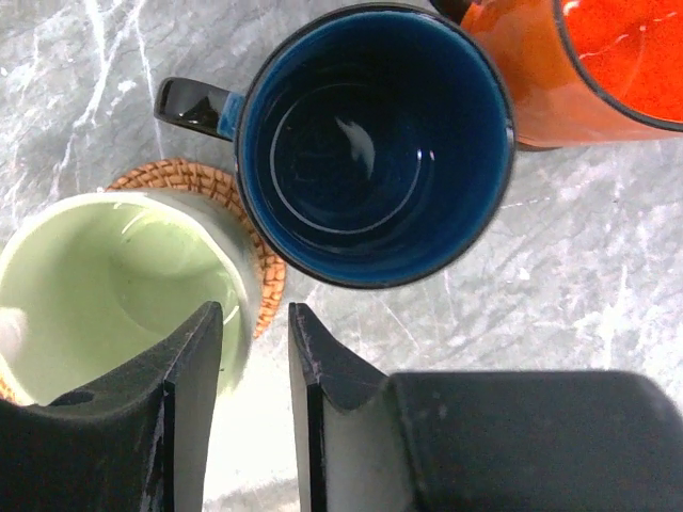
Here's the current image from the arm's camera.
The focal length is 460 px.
Along the image's horizontal axis, which side of the navy blue mug do the jaws fall on? Answer: left
In this photo, is the gripper on the left or the right side of the pale green cup? Answer: right
When the pale green cup is moved to the navy blue mug, is the motion up or down in the image? Answer: up
